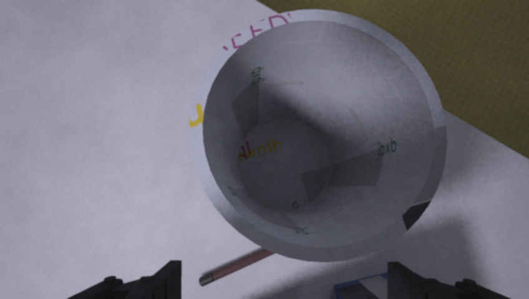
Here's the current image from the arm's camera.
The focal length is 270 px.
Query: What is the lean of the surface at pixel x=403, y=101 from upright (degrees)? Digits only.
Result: 1
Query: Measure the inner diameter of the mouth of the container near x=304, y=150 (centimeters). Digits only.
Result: 8.7
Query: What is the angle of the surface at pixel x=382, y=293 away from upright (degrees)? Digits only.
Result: 0
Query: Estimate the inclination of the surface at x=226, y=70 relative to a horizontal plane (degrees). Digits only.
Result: 89
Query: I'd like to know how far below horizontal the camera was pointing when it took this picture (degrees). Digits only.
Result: 80
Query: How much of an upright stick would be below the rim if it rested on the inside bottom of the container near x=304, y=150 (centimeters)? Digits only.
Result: 12.6
